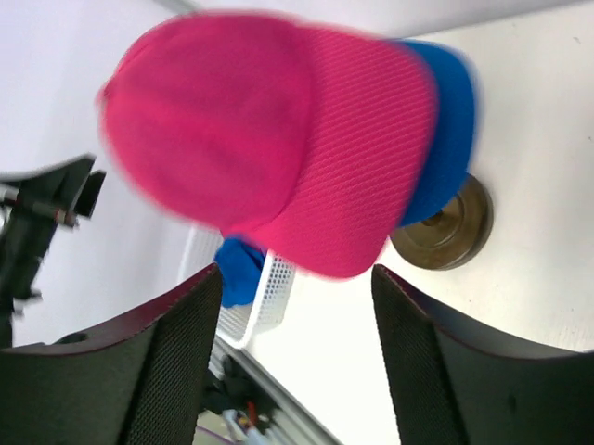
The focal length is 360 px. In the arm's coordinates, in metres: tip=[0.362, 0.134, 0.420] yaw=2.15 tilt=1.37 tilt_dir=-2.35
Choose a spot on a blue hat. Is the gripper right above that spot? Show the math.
Blue hat: at (442, 178)
Where the gripper would land: (549, 334)
Gap right in the picture ≈ 0.017 m, after correcting for the viewing angle (in raw pixels, the point is left of the landing spot)
Gap up in the picture ≈ 0.083 m
Picture right, in the arm's axes = (cos(yaw), sin(yaw)) = (cos(2.15), sin(2.15)) = (-0.547, 0.837)
Picture up, in the arm's axes = (-sin(yaw), cos(yaw)) = (-0.837, -0.547)
Move = gap right × picture right + gap up × picture up = 0.017 × (-0.547, 0.837) + 0.083 × (-0.837, -0.547) = (-0.079, -0.031) m
Target = tip + move = (0.362, 0.134) + (-0.079, -0.031) = (0.283, 0.103) m
Distance to move = √((-0.079)² + (-0.031)²) = 0.085 m
Lined up (within 0.02 m)? 0.085 ≥ 0.02, so no
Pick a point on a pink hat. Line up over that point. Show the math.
Pink hat: at (279, 132)
Where the gripper would land: (549, 334)
Gap right in the picture ≈ -0.042 m
Gap up in the picture ≈ 0.100 m
Picture right, in the arm's axes = (cos(yaw), sin(yaw)) = (cos(2.15), sin(2.15)) = (-0.547, 0.837)
Picture up, in the arm's axes = (-sin(yaw), cos(yaw)) = (-0.837, -0.547)
Move = gap right × picture right + gap up × picture up = -0.042 × (-0.547, 0.837) + 0.100 × (-0.837, -0.547) = (-0.061, -0.090) m
Target = tip + move = (0.362, 0.134) + (-0.061, -0.090) = (0.301, 0.044) m
Distance to move = √((-0.061)² + (-0.090)²) = 0.109 m
Lined up already (within 0.02 m)? 0.109 ≥ 0.02, so no
